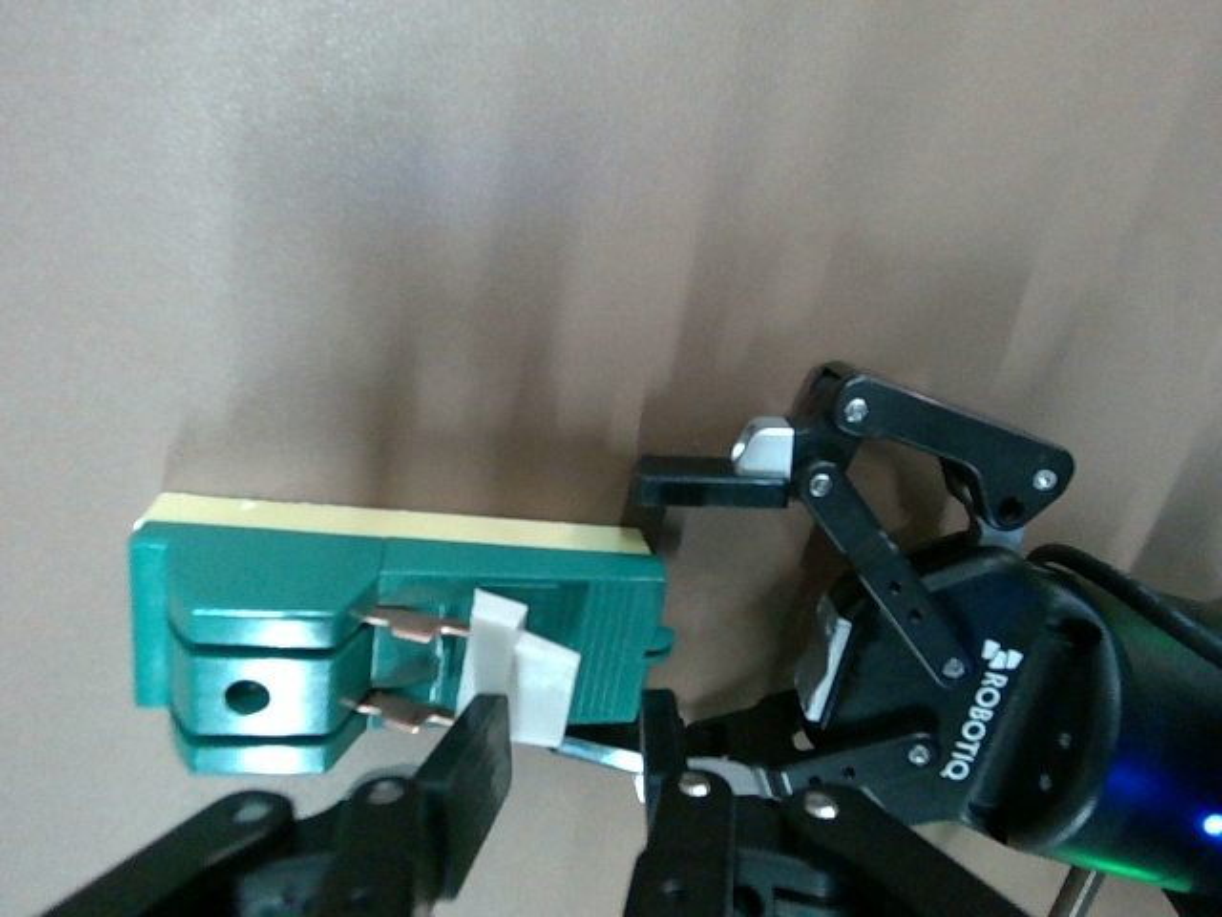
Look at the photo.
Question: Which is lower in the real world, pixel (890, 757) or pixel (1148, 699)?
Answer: pixel (890, 757)

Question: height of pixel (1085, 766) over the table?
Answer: 74 mm

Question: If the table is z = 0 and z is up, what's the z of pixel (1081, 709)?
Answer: 67 mm

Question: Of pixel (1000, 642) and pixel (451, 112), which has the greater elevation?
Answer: pixel (1000, 642)

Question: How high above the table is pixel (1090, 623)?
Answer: 58 mm

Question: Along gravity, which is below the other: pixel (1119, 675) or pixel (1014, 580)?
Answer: pixel (1014, 580)

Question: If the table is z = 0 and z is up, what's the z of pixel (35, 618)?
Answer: 0 mm

